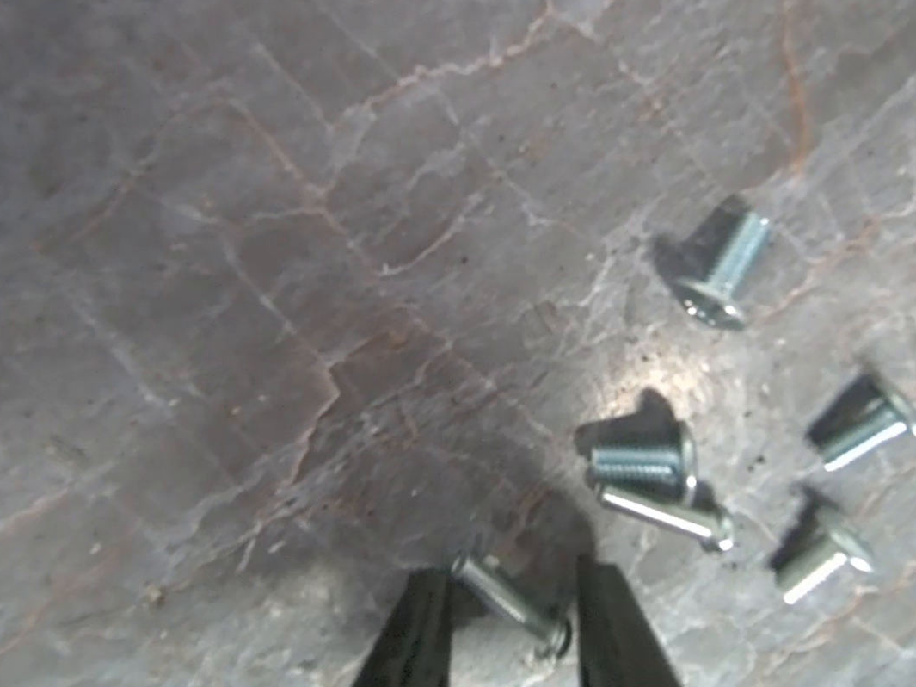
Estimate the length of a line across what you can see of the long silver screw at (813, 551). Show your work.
Actual span ≈ 1.3 cm
Endpoints: (781, 565), (858, 534)
Span in the image = √((858 - 781)² + (565 - 534)²) = 83 px
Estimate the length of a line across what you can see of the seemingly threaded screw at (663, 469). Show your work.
Actual span ≈ 1.3 cm
Endpoints: (611, 483), (695, 461)
Span in the image = √((695 - 611)² + (483 - 461)²) = 87 px
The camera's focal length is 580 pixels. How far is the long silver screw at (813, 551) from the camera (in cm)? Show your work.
Distance from the camera = focal length · actual span / span in the image = 580 · 1.3 / 83 = 9.1 cm
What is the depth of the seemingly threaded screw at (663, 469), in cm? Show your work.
Distance from the camera = focal length · actual span / span in the image = 580 · 1.3 / 87 = 8.7 cm
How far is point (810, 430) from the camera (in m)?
0.096
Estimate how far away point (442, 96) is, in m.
0.078
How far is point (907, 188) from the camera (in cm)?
8.9
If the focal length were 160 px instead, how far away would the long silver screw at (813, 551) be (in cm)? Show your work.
Distance from the camera = focal length · actual span / span in the image = 160 · 1.3 / 83 = 2.5 cm
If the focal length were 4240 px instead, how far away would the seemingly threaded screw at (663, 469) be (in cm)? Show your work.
Distance from the camera = focal length · actual span / span in the image = 4240 · 1.3 / 87 = 63.4 cm
